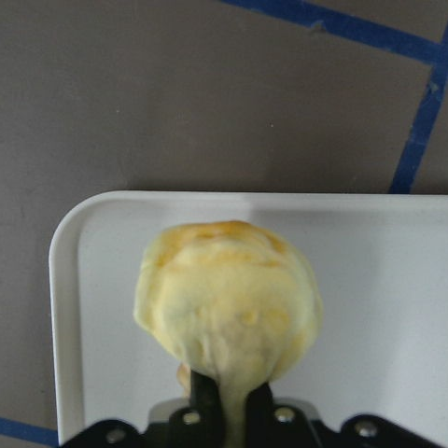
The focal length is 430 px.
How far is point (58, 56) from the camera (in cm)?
19.5
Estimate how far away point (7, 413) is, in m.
0.23
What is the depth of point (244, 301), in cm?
12.7
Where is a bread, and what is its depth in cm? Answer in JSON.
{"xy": [227, 298], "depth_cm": 12.8}
